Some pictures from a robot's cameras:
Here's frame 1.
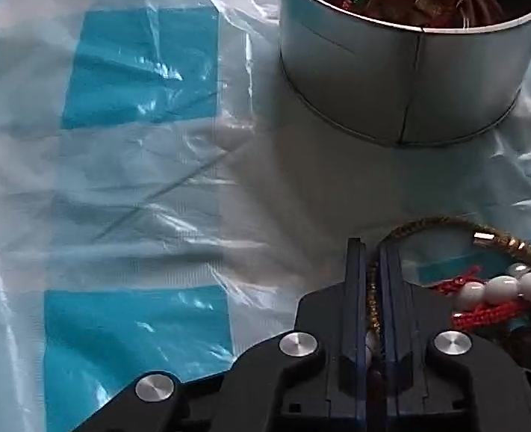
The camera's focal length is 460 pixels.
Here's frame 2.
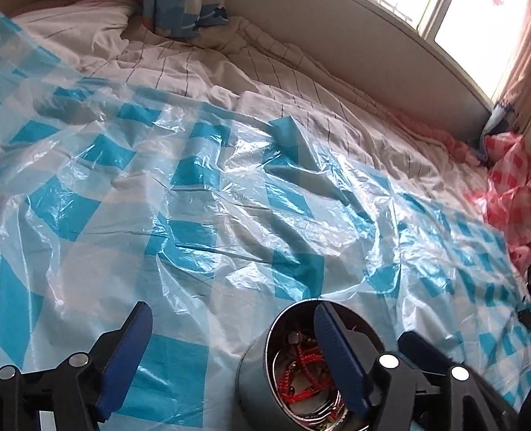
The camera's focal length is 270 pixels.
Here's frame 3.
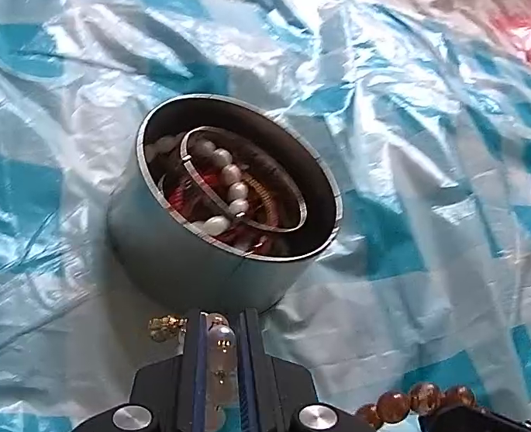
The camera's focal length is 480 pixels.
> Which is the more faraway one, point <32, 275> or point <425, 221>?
Point <425, 221>.
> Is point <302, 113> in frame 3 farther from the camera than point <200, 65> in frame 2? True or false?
False.
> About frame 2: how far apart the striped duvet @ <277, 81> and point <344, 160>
362 mm.
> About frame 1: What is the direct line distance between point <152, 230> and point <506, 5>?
150 mm.
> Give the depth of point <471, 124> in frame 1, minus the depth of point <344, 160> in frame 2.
-343 mm.
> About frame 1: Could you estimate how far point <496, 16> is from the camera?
142 mm.
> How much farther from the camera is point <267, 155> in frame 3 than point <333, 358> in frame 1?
165 mm.
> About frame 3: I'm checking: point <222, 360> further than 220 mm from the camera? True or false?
False.
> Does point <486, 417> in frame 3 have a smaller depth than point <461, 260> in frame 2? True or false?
True.
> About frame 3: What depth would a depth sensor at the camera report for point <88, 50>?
259 mm.
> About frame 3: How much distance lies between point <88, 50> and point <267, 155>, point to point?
126 mm.
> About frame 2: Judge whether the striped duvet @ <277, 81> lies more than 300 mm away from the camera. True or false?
True.
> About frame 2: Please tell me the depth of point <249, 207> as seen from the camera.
285 mm.
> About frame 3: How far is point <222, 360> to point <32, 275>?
91 mm.
